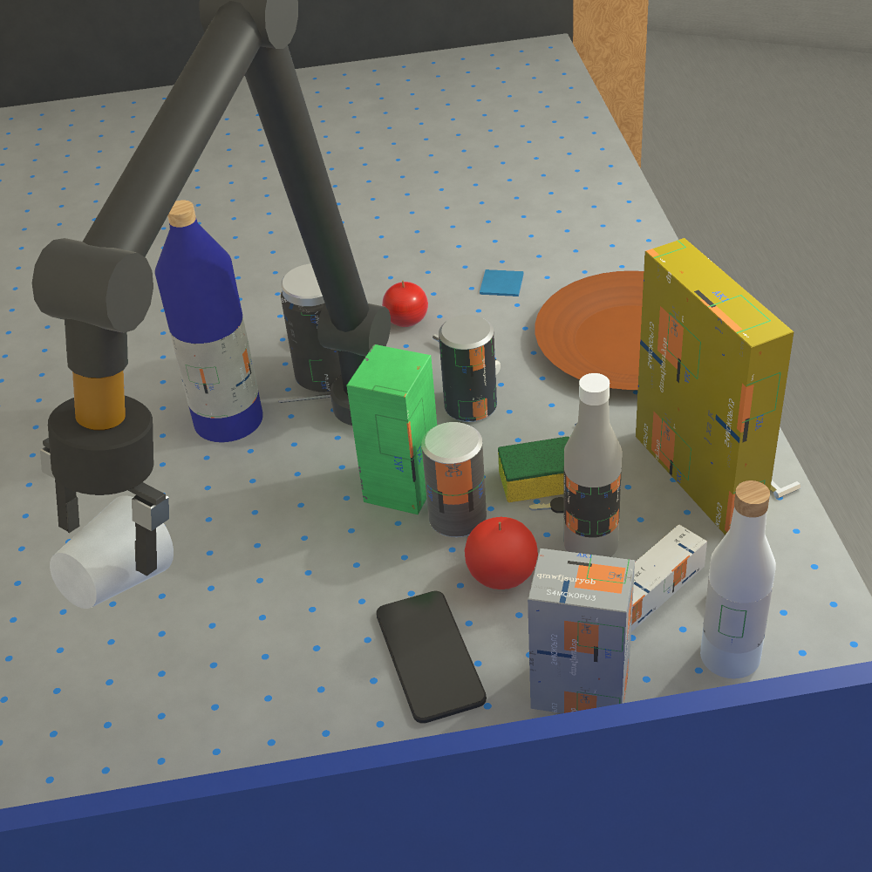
- Which is further off, the box at <392, 425> or the tile at <501, 282>?
- the tile
- Which is the closer of the two, the surface at <38, 410> or the surface at <107, 126>?
- the surface at <38, 410>
- I want to know how far the bottle at <739, 589> is from the camera.
- 1.2 m
- Determine whether the surface at <814, 374> is positioned farther from the camera than the surface at <240, 57>. (yes/no)
- yes
- I need to know if the surface at <863, 385> is closer than 5 m to the camera. (yes/no)
- yes
